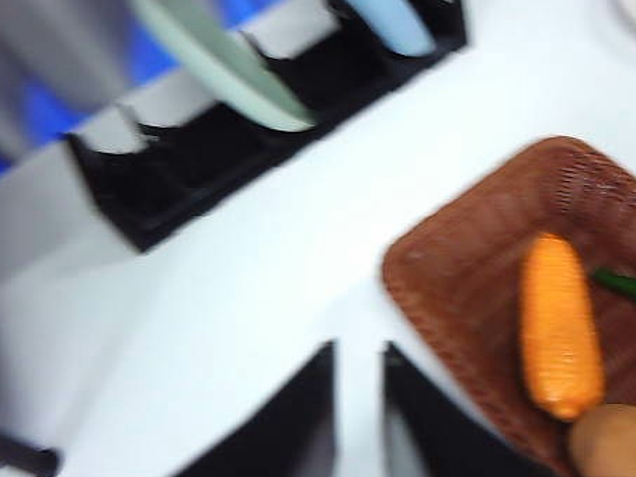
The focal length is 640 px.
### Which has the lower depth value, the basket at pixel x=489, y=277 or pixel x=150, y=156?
The basket at pixel x=489, y=277.

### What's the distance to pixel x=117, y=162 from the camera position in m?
0.662 meters.

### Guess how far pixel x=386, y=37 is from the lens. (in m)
0.590 meters.

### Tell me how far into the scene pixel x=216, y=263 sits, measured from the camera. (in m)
0.601 meters.

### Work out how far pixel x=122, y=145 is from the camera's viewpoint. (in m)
0.733 meters.

